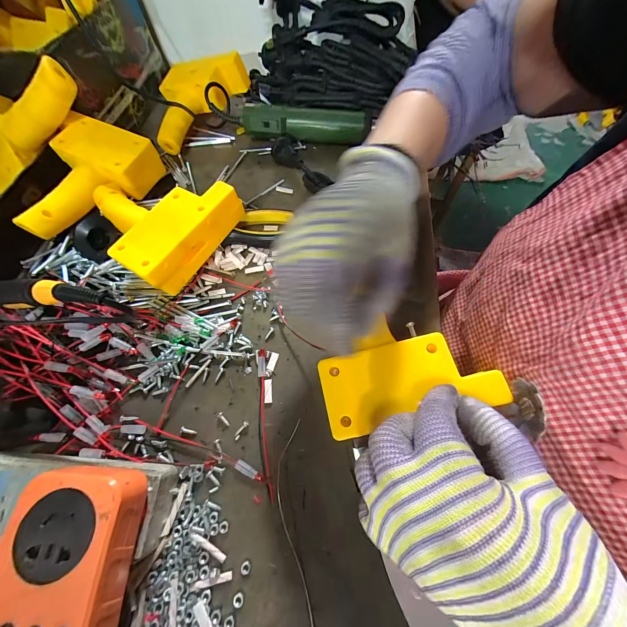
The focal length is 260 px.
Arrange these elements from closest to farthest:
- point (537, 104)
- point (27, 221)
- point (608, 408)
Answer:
point (608, 408) → point (537, 104) → point (27, 221)

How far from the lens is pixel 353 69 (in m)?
0.391

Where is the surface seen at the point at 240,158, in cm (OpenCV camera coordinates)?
(-10.8, -22.9, 39.0)

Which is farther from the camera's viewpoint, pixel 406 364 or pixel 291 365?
pixel 291 365

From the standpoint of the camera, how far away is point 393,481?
5.32 inches

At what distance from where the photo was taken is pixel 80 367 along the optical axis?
0.780 ft

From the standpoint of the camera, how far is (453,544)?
11.0 cm

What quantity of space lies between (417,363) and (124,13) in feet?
2.022

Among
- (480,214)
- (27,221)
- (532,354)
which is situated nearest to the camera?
(532,354)

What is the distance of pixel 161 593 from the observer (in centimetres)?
18.1

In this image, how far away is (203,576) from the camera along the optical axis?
0.186m

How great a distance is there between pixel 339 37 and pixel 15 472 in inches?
23.79

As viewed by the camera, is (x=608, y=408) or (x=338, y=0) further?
(x=338, y=0)

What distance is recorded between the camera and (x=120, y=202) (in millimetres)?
292

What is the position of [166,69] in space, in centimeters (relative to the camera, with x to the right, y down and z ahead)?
(-25.4, -42.2, 45.5)

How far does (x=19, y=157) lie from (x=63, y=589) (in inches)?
16.37

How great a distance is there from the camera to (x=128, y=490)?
160mm

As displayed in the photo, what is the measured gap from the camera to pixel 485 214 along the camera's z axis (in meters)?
1.430

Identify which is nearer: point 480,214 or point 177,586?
point 177,586

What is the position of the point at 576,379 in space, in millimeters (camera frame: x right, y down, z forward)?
(141, 36, 142)

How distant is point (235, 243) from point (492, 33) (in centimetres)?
30.2

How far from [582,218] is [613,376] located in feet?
0.313

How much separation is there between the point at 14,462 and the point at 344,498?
24.5 centimetres
